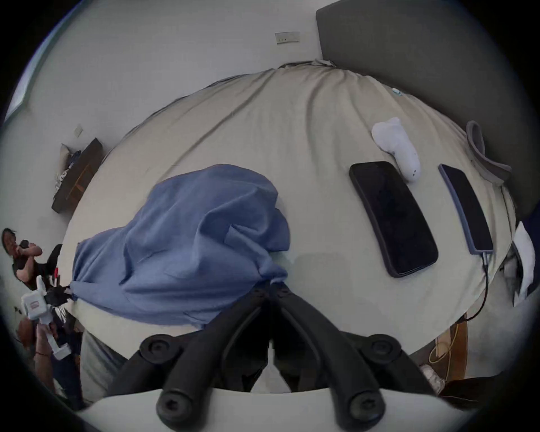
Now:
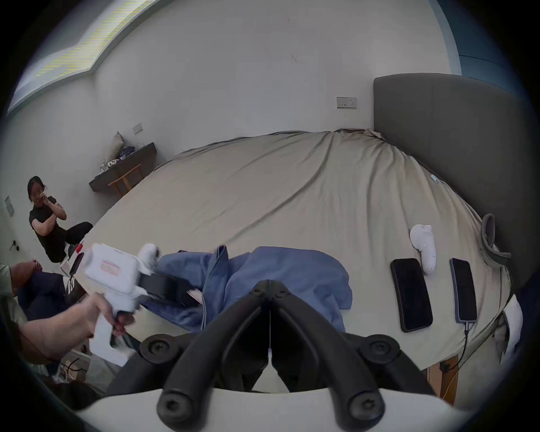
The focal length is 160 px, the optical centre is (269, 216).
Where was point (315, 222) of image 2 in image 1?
[237, 144]
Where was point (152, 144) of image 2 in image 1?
[95, 140]
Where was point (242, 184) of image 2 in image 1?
[168, 137]
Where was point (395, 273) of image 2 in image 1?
[358, 184]
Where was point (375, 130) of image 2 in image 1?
[324, 58]
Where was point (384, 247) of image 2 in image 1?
[335, 152]
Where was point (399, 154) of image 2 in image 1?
[352, 74]
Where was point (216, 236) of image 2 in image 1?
[136, 198]
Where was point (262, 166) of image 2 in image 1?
[191, 114]
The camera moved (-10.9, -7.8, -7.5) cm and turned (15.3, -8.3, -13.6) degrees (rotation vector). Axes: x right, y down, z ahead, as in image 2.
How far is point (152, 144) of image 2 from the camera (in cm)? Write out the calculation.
In image 1: (95, 140)
Lens distortion: too large to triangulate
Depth by eye ≈ 139.3 cm
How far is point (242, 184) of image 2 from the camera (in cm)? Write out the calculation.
In image 1: (168, 137)
Lens distortion: too large to triangulate
Depth by eye ≈ 60.5 cm
